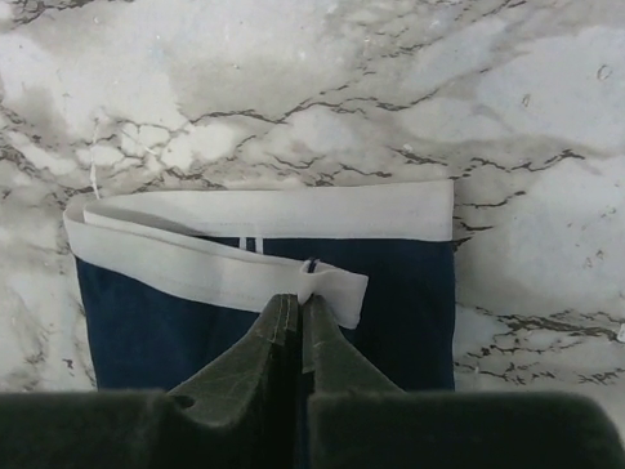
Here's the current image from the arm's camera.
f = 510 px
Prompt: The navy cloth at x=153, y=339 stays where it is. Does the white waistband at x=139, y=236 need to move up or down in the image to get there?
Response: down

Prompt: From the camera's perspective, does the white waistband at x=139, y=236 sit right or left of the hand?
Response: left

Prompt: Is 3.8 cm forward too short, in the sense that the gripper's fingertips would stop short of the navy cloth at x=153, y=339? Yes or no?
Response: no

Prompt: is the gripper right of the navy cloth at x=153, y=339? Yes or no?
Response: yes

